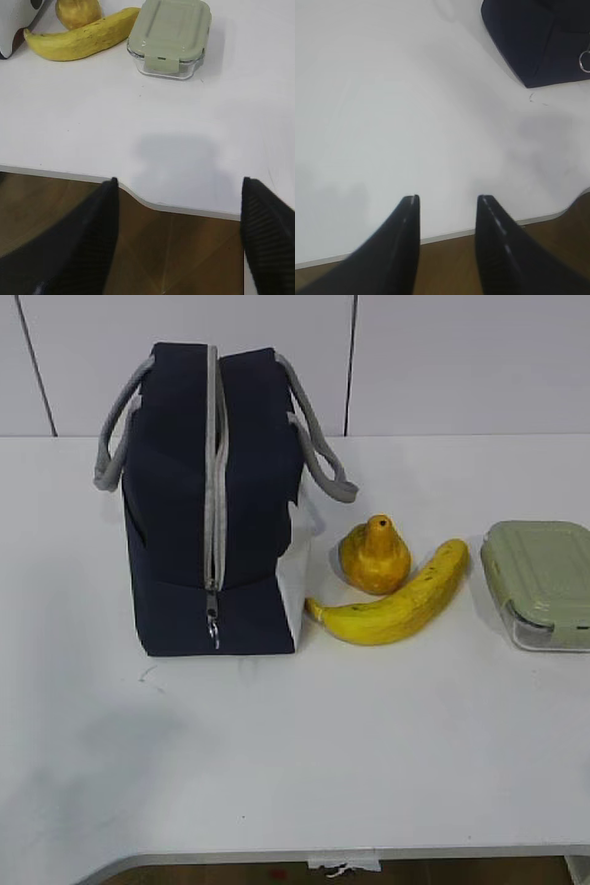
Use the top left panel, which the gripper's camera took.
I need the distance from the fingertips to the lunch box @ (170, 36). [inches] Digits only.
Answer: 12.7
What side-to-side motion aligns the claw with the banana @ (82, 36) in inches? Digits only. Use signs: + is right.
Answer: -5.2
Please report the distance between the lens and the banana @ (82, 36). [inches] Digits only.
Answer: 17.1
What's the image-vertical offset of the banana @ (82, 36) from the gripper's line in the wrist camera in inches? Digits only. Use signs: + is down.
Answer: -0.9
